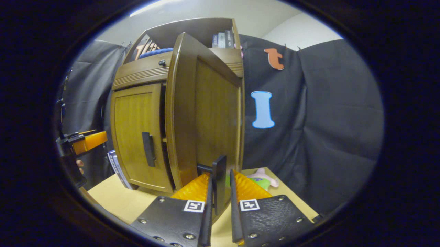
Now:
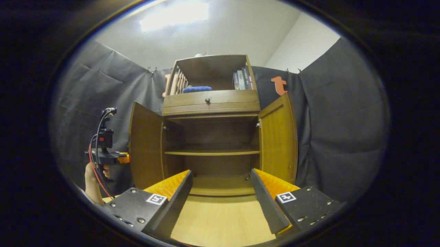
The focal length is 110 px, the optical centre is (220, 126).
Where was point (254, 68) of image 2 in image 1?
[243, 36]
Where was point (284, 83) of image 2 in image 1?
[279, 56]
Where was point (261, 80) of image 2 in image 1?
[251, 48]
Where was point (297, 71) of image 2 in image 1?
[297, 49]
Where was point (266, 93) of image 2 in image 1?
[255, 62]
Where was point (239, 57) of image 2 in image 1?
[223, 20]
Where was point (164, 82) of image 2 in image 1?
[135, 53]
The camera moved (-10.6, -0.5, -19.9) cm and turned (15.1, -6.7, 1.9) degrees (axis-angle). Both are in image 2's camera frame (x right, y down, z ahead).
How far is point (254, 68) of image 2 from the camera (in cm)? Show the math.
In image 1: (243, 36)
Lens distortion: too large to triangulate
Depth by eye ≈ 107.3 cm
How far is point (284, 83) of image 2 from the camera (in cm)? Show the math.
In image 1: (279, 56)
Lens distortion: too large to triangulate
Depth by eye ≈ 103.8 cm
